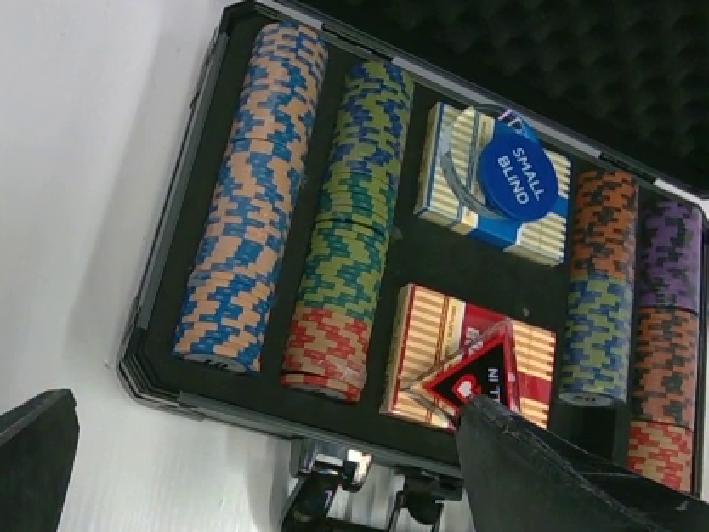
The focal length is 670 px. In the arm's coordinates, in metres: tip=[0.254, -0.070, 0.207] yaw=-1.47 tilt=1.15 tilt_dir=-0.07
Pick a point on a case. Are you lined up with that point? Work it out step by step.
Case: pixel (633, 38)
Spot straight below the gripper: (128, 457)
Gap right in the image ≈ 0.232 m
Gap up in the image ≈ 0.213 m
Image right, in the arm's axes = (cos(yaw), sin(yaw)) = (cos(-1.47), sin(-1.47)) = (0.101, -0.995)
Image up, in the arm's axes = (-sin(yaw), cos(yaw)) = (0.995, 0.101)
Move = gap right × image right + gap up × image up = 0.232 × (0.101, -0.995) + 0.213 × (0.995, 0.101) = (0.235, -0.209) m
New position = tip + move = (0.254, -0.070) + (0.235, -0.209) = (0.489, -0.279) m
Length of the move = √(0.235² + (-0.209)²) = 0.314 m
Lined up (within 0.02 m)? 0.314 ≥ 0.02, so no
